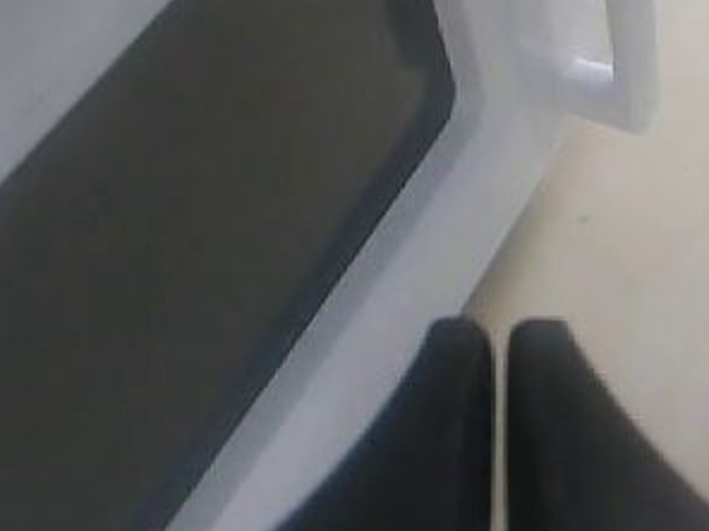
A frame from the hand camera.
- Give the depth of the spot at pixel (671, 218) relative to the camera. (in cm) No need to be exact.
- 41 cm
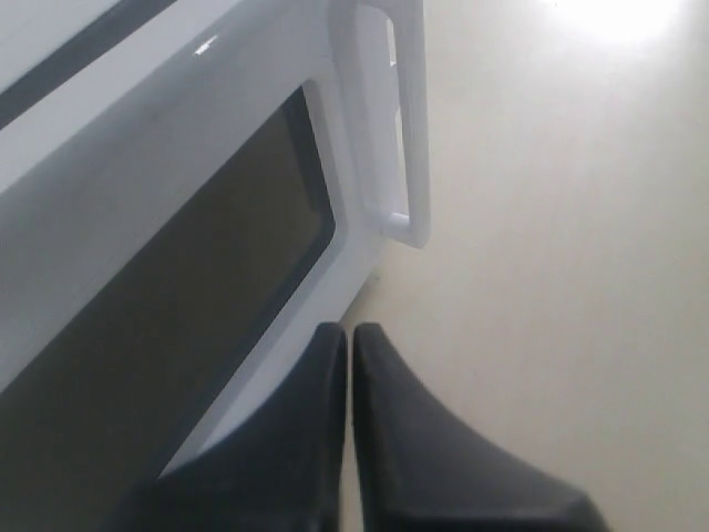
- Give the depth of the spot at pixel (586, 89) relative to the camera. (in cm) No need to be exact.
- 54 cm
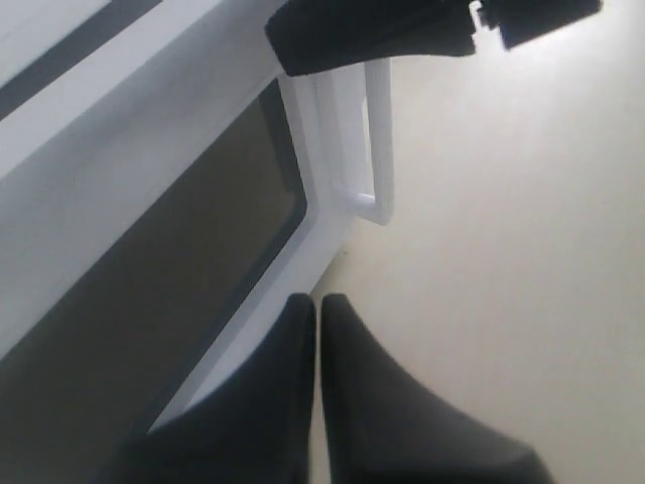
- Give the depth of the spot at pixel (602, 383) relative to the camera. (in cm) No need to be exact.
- 33 cm
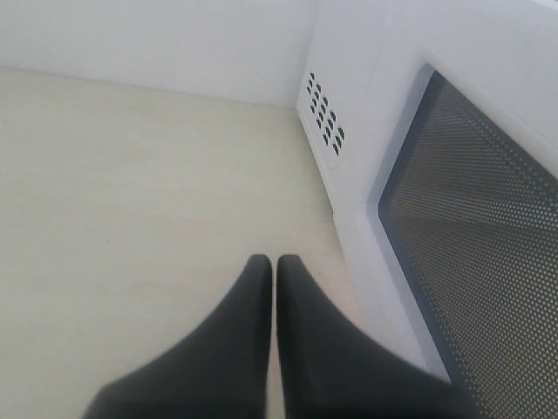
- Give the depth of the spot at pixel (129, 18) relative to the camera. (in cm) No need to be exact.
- 58 cm
